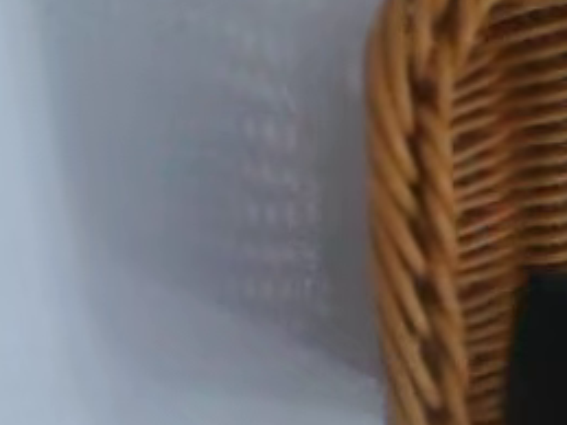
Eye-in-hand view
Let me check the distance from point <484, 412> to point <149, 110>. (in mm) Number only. 116
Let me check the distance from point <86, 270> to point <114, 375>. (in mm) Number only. 30
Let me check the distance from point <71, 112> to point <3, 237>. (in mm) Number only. 36
